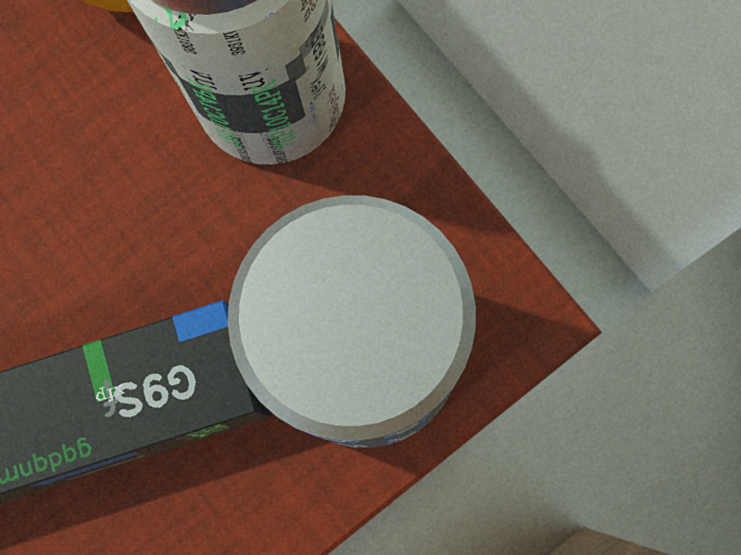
Quick sanity check: the can @ (x=352, y=320) more than 600 mm out from the camera? Reply YES or NO.
NO.
What is the distance between the can @ (x=352, y=320) and the surface at (x=197, y=381), measured point to point in mm?
About 95 mm.
What is the distance between the surface at (x=102, y=191) and the surface at (x=316, y=218), measured point to point in mm?
About 155 mm.
From where this photo was taken, how far away is the surface at (x=102, y=191) in mm?
About 415 mm.
How far is the surface at (x=316, y=218) from where the picture was taken in mm?
About 296 mm.
